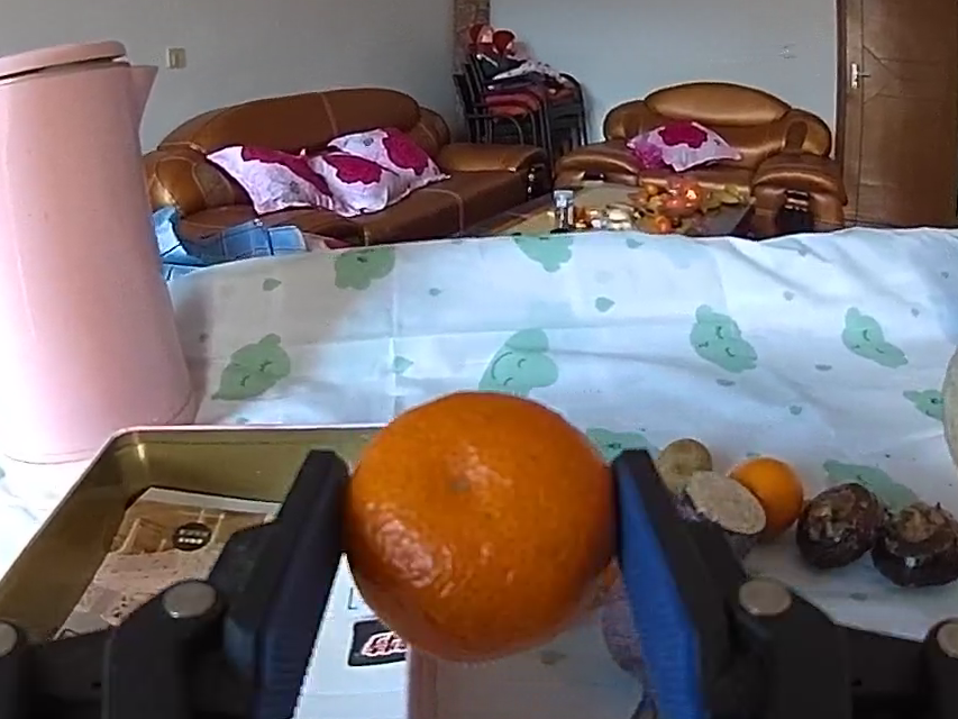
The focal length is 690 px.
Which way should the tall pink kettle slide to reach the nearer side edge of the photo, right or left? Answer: left
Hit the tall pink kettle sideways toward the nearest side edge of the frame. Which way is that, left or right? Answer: left
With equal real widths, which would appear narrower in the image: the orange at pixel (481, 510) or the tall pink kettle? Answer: the tall pink kettle
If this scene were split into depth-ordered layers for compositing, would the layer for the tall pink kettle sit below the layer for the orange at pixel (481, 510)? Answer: yes
